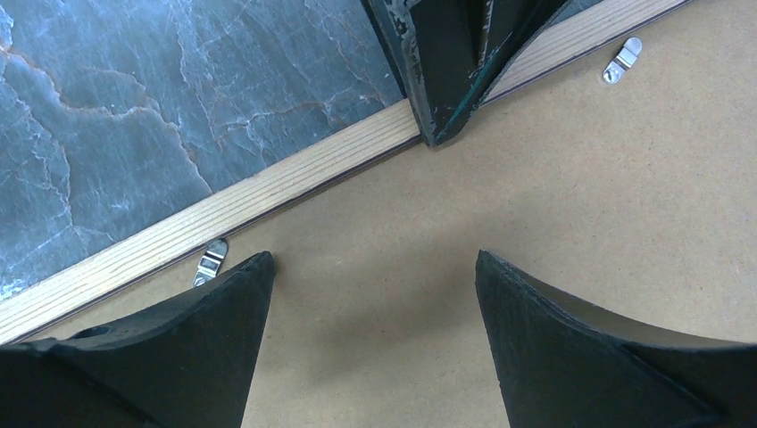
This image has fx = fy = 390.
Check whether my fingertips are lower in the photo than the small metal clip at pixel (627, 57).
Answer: yes
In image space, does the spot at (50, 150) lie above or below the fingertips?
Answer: above
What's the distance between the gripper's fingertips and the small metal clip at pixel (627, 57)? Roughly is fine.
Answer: 5 in
